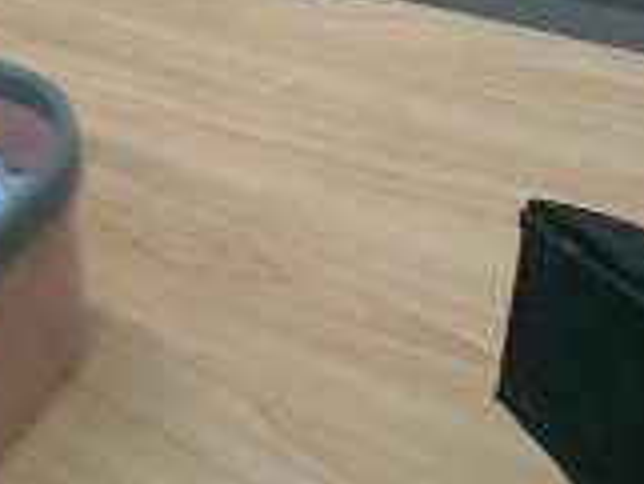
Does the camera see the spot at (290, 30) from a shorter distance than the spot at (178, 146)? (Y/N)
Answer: N
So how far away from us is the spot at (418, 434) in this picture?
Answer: approximately 26.5 cm
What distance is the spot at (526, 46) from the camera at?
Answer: approximately 40.6 cm
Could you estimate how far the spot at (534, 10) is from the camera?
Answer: approximately 147.7 cm
